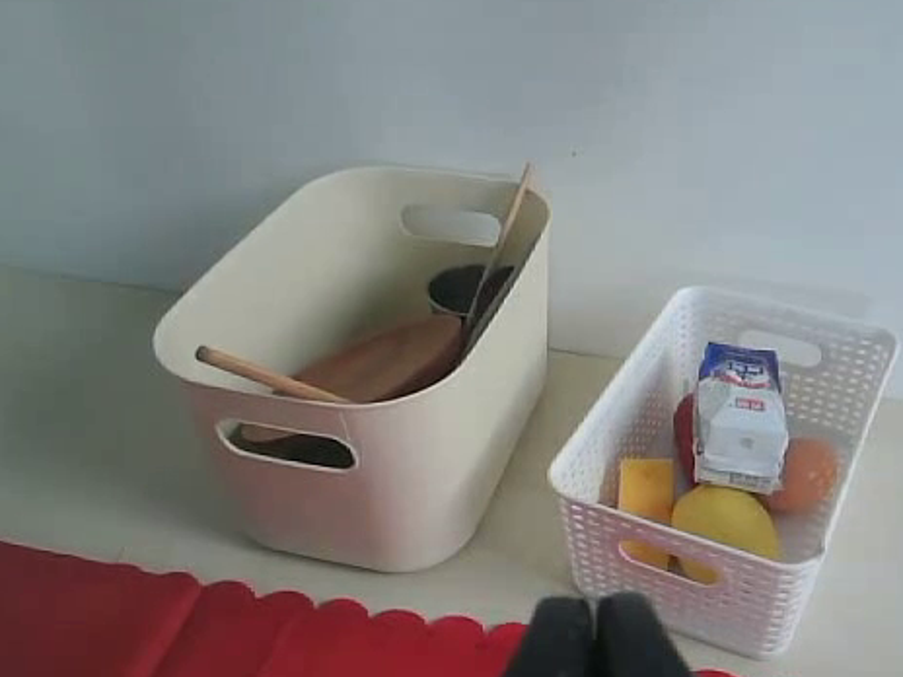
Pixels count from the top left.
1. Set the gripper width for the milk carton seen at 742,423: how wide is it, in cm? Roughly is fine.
5 cm, roughly.
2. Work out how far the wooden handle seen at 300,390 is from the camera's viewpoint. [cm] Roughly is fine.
Around 47 cm.
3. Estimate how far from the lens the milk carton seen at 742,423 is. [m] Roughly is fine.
Its depth is about 0.53 m.
